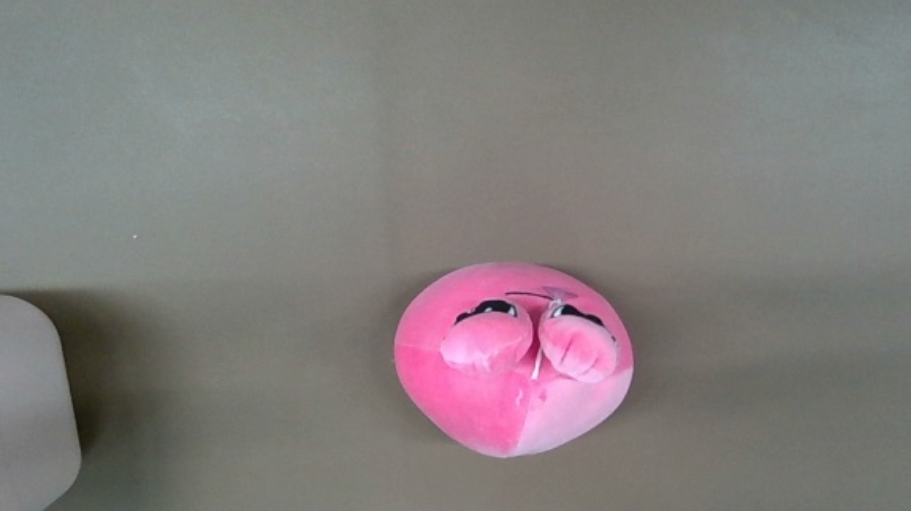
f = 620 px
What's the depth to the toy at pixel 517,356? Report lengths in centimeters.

36.9

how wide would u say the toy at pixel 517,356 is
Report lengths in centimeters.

15.9

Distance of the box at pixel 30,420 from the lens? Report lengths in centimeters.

50.0

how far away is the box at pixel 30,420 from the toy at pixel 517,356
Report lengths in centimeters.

42.5

